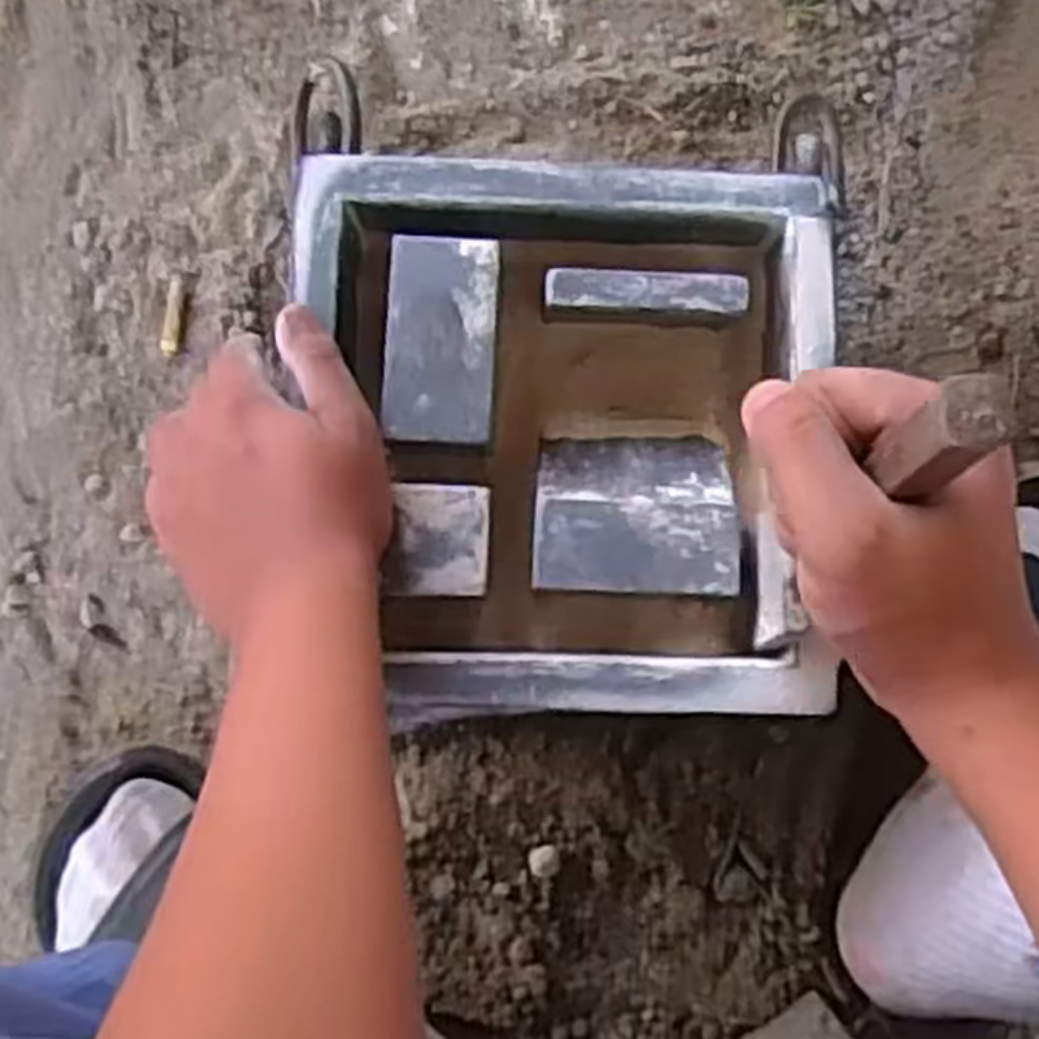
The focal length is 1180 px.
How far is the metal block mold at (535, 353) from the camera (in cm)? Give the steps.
Endpoints: (787, 103), (783, 717)
Actual size ≈ 28.8 cm
Size in the image = √((787 − 783)² + (717 − 103)²) = 614 px
Distance = focal length × actual size ÷ size in the image = 1180 × 28.8 ÷ 614 = 55.3 cm
